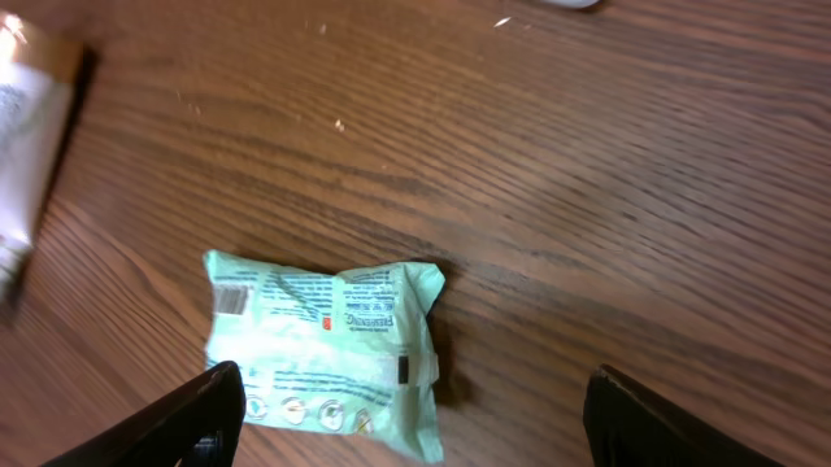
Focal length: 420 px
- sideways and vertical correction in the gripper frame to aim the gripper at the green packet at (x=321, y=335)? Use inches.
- Left: 1.5 inches; down: 1.6 inches.
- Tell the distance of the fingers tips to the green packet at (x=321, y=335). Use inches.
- 3.5 inches.
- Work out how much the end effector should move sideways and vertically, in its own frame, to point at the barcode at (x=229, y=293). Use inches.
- Left: 3.3 inches; down: 1.3 inches.
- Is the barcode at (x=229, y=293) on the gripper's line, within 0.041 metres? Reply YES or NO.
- NO.
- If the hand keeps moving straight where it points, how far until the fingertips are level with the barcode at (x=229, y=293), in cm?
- 8.9 centimetres.
